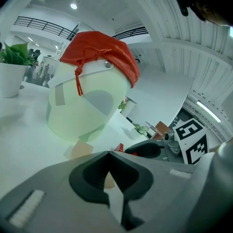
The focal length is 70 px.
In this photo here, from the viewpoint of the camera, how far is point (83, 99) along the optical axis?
0.303 feet

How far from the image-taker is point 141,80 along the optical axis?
249.2 centimetres

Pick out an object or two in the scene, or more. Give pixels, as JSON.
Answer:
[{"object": "tan wooden block", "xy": [109, 179]}]

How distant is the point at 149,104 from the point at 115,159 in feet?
8.315

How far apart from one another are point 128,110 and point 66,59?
8.067 ft

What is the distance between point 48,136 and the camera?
0.092m

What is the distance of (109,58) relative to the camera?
74 millimetres

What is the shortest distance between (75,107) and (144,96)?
2.655 m

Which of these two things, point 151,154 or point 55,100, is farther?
point 151,154

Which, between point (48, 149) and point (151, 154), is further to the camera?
point (151, 154)

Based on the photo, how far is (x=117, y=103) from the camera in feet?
0.459

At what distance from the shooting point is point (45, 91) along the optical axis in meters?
0.197

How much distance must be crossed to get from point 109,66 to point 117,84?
0.033 m

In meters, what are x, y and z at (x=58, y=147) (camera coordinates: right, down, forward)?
(-0.104, 0.057, 0.092)

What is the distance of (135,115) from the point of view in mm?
2533

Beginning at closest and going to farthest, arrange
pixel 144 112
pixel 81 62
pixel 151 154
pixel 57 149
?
pixel 81 62
pixel 57 149
pixel 151 154
pixel 144 112

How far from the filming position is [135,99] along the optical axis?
2.587 m

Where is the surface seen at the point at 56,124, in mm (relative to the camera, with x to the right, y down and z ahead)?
(-111, 15, 101)
